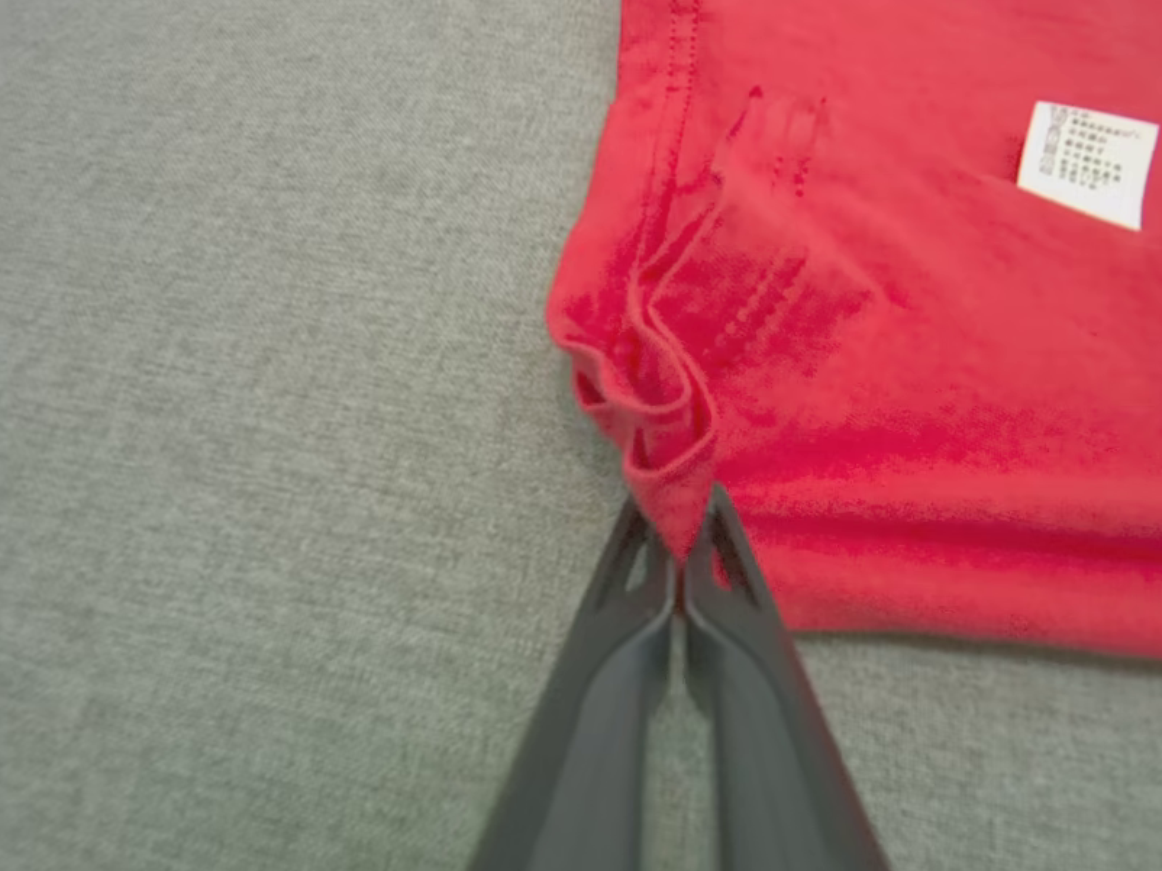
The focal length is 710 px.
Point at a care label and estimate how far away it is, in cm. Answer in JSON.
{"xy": [1084, 163], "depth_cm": 15.2}
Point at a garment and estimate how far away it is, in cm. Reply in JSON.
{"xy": [1161, 441], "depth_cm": 12.2}
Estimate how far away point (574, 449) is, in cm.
11.8
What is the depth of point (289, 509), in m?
0.11
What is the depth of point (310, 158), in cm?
14.9
